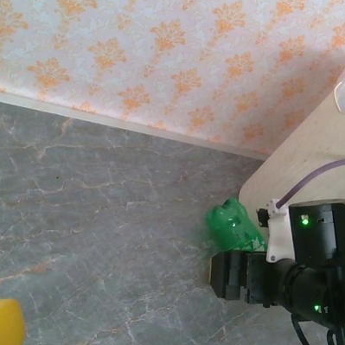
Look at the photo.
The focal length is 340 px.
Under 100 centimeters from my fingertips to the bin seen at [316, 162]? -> Yes.
